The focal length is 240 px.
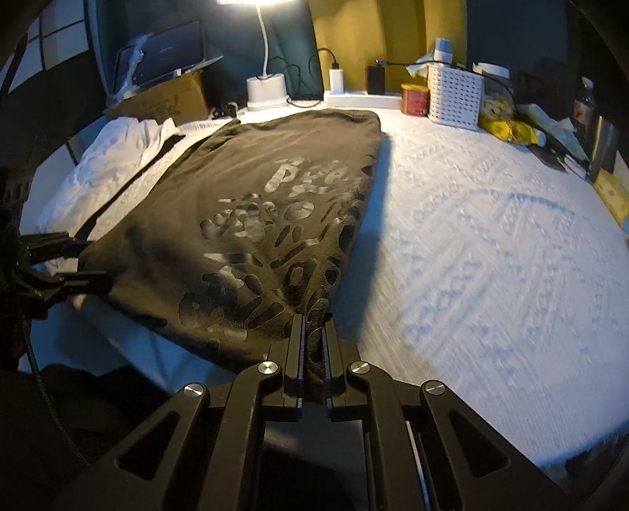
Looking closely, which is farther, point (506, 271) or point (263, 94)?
point (263, 94)

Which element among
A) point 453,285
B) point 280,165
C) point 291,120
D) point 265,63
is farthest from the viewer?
point 265,63

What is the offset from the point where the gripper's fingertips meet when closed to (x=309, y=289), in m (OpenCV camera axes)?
(-0.002, -0.019, 0.000)

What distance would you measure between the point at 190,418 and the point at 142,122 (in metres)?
0.57

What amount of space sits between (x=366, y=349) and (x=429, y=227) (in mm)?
114

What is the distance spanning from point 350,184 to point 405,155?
12.1 centimetres

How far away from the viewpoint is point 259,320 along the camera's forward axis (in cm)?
12.9

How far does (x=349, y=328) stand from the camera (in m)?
0.13

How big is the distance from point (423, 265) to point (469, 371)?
0.08 metres

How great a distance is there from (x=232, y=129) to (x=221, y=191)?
180 mm

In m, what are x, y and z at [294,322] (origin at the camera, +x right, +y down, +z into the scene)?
(-0.007, 0.029, 0.104)

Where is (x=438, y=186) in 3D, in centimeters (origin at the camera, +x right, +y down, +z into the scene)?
(13.0, -7.1, 21.5)

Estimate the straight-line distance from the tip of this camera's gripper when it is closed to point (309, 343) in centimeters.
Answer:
2.7

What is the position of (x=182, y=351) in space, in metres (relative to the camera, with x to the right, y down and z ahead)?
(-0.081, 0.060, 0.129)

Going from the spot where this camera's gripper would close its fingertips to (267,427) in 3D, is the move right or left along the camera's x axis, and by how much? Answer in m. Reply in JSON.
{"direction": "left", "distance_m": 0.024}

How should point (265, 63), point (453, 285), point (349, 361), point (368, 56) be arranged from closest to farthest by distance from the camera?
point (349, 361) → point (453, 285) → point (368, 56) → point (265, 63)

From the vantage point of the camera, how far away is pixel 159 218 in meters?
0.18

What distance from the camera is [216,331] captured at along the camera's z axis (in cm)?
12.6

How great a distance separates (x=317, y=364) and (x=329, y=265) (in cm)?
5.6

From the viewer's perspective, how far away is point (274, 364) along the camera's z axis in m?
0.08

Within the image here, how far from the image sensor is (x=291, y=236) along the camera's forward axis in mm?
165

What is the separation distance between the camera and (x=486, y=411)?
3.32 inches

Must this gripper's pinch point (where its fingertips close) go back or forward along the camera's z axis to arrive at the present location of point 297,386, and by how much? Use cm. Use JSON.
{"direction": "back", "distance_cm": 6.1}

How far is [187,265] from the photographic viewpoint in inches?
6.01

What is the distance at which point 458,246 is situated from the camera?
0.16 metres

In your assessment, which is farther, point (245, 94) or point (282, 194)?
point (245, 94)

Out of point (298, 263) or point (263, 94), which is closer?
point (298, 263)
